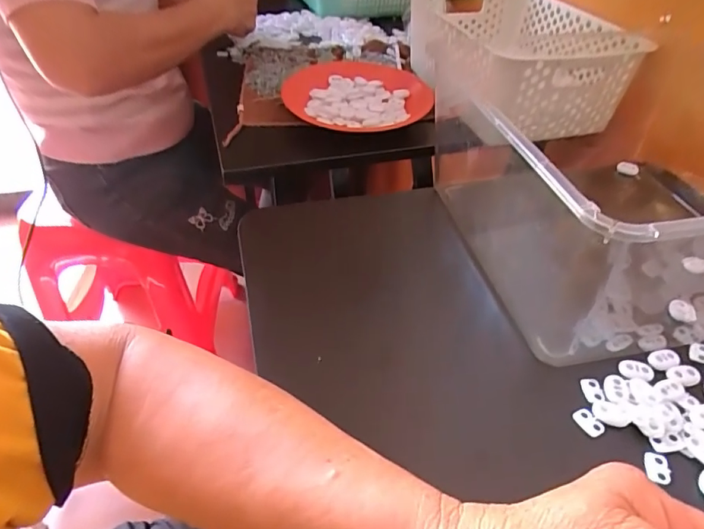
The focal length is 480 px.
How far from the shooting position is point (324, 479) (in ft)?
0.712

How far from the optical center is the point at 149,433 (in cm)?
24.6

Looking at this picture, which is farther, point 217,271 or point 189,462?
point 217,271

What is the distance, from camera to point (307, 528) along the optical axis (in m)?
0.212

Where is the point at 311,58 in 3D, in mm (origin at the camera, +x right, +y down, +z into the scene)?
(-59, -305, 708)

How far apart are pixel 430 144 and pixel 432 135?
0.45 inches

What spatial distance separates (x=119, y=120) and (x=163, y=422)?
632mm

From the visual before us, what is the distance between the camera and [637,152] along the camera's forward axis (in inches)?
21.96

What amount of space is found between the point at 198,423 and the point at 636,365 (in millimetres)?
299

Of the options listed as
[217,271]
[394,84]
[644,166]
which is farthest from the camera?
[217,271]

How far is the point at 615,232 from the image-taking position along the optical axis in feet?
0.775

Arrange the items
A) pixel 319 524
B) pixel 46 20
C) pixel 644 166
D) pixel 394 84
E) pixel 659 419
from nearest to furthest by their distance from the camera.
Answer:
1. pixel 319 524
2. pixel 659 419
3. pixel 46 20
4. pixel 644 166
5. pixel 394 84

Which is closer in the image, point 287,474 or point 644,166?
point 287,474

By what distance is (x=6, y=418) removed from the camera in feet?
0.718

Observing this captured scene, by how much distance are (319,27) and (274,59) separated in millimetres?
180

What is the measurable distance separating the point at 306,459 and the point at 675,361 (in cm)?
28.5

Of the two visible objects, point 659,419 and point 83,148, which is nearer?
point 659,419

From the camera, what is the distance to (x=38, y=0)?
47.3 cm

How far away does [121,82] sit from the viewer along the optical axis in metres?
0.506

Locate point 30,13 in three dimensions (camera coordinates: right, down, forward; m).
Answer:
(-0.321, -0.250, 0.477)

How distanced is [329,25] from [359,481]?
78.6 centimetres

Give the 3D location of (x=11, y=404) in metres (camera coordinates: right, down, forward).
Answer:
(-0.158, 0.065, 0.222)

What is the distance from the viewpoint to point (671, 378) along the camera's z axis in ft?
1.105
